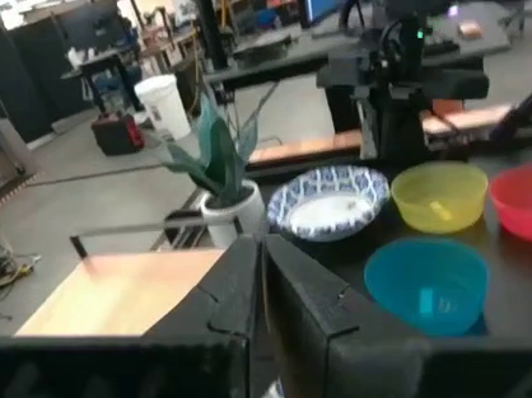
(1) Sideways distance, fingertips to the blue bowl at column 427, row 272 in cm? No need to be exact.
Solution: 22 centimetres to the right
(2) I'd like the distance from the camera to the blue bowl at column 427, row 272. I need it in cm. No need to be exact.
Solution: 47 centimetres
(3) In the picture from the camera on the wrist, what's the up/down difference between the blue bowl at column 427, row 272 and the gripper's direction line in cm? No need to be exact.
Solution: 20 centimetres down
